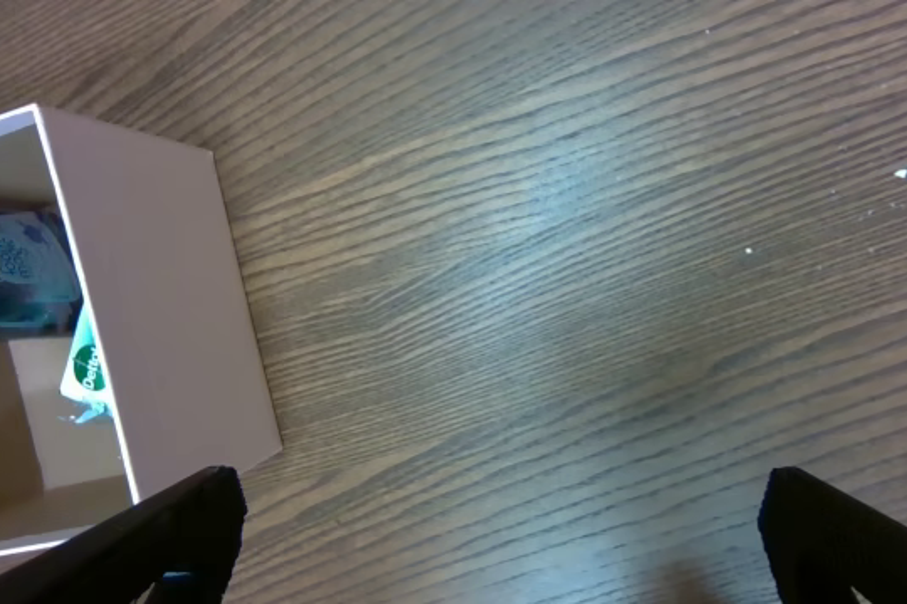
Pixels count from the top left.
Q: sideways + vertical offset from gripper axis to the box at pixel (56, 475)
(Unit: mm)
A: left 295 and down 187
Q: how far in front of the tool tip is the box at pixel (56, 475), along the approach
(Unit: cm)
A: 20.6
